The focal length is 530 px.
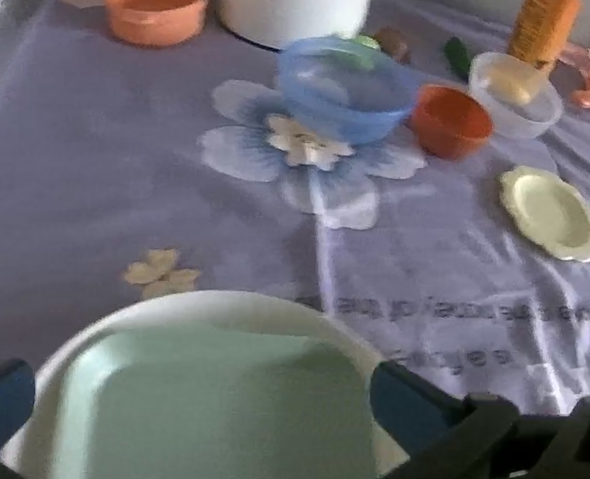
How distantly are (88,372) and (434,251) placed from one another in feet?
0.729

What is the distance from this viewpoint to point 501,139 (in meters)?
0.437

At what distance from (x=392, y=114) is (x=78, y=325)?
0.795 ft

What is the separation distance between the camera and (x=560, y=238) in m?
0.371

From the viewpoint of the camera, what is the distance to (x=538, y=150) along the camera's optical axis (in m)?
0.441

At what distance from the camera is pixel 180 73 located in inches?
16.13

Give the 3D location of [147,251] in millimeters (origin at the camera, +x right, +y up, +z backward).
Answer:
(-84, -7, -292)

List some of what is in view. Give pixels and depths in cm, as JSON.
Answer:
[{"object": "pale green square plate", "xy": [216, 406], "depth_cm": 23.1}, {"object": "white round plate", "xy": [195, 310], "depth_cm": 25.3}]

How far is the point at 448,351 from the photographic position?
11.29 inches

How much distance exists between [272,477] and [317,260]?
135mm

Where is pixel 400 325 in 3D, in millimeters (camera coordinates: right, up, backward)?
(61, -48, -291)

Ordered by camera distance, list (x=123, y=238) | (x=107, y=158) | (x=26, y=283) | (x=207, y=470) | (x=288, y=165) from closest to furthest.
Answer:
(x=207, y=470) → (x=26, y=283) → (x=123, y=238) → (x=107, y=158) → (x=288, y=165)

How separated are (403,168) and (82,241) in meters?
0.232

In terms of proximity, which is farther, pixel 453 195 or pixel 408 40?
pixel 408 40

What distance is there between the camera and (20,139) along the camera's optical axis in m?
0.331

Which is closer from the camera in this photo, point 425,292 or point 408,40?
point 425,292

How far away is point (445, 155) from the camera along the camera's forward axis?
0.394m

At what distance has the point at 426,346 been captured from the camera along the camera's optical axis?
0.936 ft
